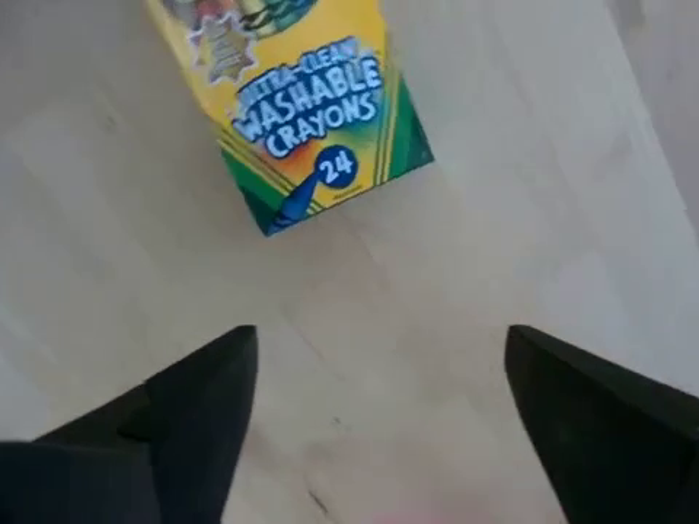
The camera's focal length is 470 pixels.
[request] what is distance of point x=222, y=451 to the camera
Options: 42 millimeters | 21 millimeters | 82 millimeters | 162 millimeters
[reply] 82 millimeters
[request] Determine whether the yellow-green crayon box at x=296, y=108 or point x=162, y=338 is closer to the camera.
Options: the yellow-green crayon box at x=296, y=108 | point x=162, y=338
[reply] the yellow-green crayon box at x=296, y=108
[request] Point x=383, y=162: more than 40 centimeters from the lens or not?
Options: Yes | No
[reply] No
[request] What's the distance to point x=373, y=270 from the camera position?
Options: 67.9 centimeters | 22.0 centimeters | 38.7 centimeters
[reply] 22.0 centimeters
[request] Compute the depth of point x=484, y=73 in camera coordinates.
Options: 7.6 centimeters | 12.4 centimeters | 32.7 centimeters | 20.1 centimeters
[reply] 20.1 centimeters
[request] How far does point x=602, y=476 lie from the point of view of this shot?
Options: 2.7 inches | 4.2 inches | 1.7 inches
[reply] 2.7 inches
